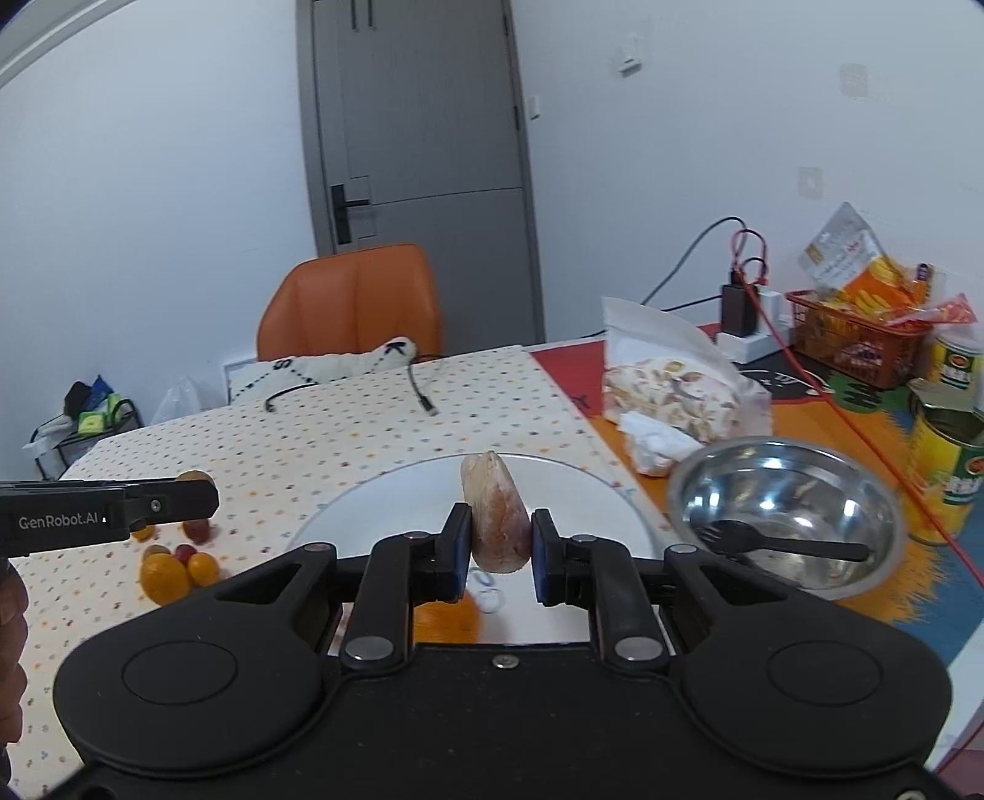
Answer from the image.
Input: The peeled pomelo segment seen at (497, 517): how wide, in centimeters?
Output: I'd estimate 1.5 centimeters.
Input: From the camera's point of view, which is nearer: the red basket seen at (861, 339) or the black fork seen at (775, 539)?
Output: The closer one is the black fork.
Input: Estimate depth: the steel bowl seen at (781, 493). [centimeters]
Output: 25.2 centimeters or so.
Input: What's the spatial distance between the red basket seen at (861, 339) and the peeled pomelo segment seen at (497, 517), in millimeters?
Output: I'd say 547 millimeters.
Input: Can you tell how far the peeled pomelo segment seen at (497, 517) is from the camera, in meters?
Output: Depth: 0.121 meters.
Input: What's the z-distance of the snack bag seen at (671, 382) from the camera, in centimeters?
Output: Around 36.0 centimeters.
